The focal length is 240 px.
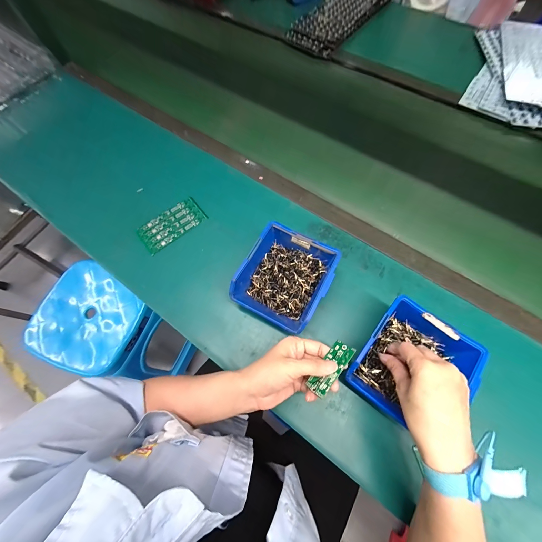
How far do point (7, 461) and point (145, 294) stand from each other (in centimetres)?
27.5

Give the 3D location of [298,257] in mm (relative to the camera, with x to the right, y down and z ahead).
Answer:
(43, -22, 373)

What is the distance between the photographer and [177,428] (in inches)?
10.91

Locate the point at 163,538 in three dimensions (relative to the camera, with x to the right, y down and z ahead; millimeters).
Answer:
(-58, 144, 130)

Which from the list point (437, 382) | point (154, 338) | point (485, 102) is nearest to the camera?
point (437, 382)

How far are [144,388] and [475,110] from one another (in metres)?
0.825

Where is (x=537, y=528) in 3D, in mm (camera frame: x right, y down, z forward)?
(312, 301, 283)

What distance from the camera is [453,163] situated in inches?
18.93

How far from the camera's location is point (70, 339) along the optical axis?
639mm

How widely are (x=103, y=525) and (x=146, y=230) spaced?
400 mm

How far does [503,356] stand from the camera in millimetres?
351

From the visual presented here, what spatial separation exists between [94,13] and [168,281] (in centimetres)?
97.5

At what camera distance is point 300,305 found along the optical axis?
1.167 feet

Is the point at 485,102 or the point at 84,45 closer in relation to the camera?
the point at 485,102

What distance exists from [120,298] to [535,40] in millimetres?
1278

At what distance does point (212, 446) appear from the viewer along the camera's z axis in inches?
9.66

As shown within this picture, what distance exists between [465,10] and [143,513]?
136.3cm

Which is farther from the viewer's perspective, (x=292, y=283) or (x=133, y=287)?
(x=133, y=287)

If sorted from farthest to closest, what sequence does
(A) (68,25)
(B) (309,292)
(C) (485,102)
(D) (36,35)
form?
(A) (68,25) → (D) (36,35) → (C) (485,102) → (B) (309,292)

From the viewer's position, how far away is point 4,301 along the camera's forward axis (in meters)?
1.192

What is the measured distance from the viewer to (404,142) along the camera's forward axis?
51.1 cm

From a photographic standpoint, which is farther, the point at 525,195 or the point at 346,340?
the point at 525,195

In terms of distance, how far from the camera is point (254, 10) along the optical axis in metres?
0.798
